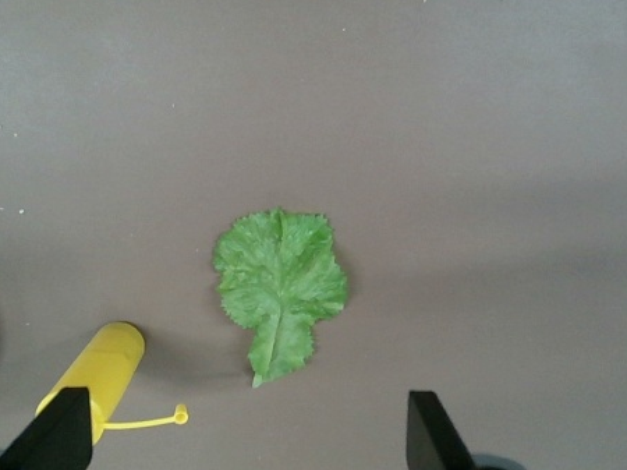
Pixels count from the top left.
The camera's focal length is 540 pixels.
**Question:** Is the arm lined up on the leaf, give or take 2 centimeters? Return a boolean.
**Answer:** False

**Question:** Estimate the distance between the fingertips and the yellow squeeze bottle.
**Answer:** 30.4 centimeters.

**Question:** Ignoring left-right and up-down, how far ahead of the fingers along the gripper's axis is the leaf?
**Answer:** 32.5 centimeters.

